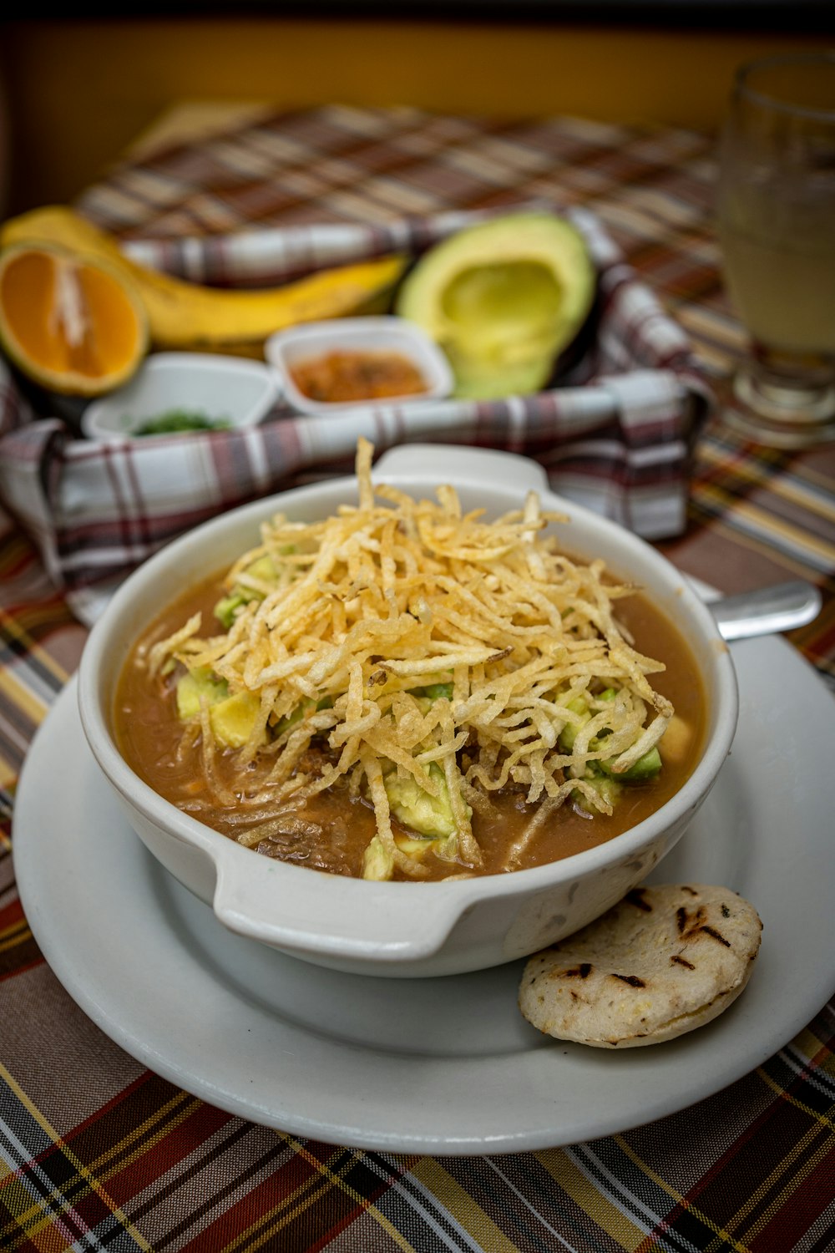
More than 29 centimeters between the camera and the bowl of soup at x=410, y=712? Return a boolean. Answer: true
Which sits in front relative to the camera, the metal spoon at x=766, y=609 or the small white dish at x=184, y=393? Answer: metal spoon
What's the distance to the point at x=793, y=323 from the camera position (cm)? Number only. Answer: 59.7
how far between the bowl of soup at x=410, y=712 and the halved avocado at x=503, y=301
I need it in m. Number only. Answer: 0.308
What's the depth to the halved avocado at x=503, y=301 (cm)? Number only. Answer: 66.2
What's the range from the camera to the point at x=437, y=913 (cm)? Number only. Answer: 34.8
